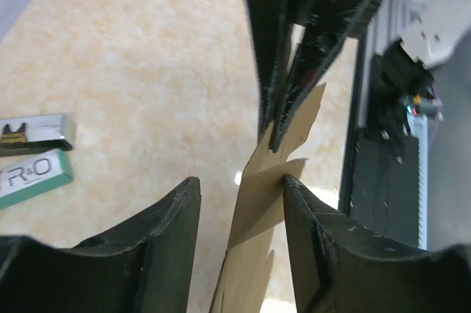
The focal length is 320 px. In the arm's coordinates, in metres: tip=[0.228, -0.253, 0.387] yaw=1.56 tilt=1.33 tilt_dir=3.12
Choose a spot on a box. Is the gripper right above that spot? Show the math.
Box: pixel (43, 173)
Going straight down, the gripper lands at: (236, 262)
Offset right in the image ≈ -0.296 m
Offset up in the image ≈ 0.121 m
Image right, in the arm's axes = (cos(yaw), sin(yaw)) = (cos(1.56), sin(1.56)) = (0.011, 1.000)
Image up, in the arm's axes = (-sin(yaw), cos(yaw)) = (-1.000, 0.011)
Move = offset right * image right + offset up * image up = -0.296 * (0.011, 1.000) + 0.121 * (-1.000, 0.011) = (-0.124, -0.295) m
Target = tip + move = (0.228, -0.253) + (-0.124, -0.295) = (0.104, -0.548) m
Distance to move = sqrt((-0.124)^2 + (-0.295)^2) = 0.320 m
Lined up (within 0.02 m)? 0.320 >= 0.02, so no
